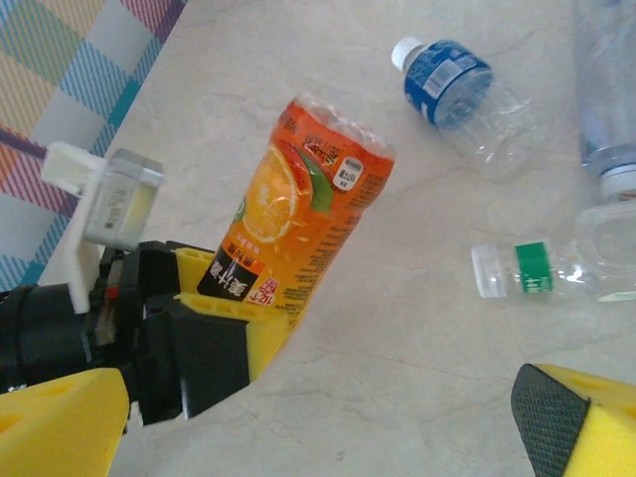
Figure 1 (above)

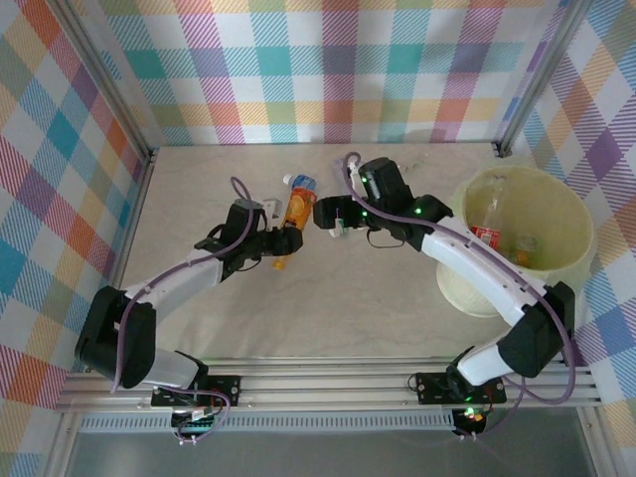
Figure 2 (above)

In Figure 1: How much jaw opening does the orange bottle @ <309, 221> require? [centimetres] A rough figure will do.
about 6 cm
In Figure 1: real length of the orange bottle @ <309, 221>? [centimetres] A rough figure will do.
about 10 cm
